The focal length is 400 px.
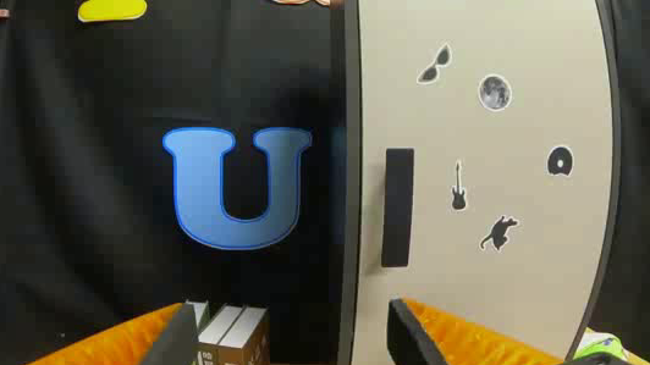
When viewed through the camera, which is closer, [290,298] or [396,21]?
[396,21]

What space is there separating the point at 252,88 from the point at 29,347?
0.950 meters

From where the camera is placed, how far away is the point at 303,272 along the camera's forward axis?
887mm

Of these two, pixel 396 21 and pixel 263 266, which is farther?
pixel 263 266

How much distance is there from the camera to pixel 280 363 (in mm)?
906

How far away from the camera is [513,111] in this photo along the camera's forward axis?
1.384 ft

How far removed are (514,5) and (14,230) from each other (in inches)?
42.13

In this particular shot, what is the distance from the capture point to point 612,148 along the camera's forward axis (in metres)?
0.419

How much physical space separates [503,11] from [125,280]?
0.947m

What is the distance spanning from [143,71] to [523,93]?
0.747m

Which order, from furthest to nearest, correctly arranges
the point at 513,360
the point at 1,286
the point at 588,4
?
1. the point at 1,286
2. the point at 588,4
3. the point at 513,360

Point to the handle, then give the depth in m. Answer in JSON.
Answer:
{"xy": [397, 208], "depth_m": 0.408}

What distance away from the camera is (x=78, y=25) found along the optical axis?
2.317 ft

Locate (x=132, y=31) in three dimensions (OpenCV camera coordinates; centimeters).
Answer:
(-43.5, -37.9, 74.3)

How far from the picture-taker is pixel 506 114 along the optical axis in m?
0.422

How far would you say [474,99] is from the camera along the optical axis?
42.1 centimetres

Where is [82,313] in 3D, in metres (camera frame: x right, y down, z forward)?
(-0.585, 0.401, 0.796)

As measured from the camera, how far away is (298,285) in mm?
888
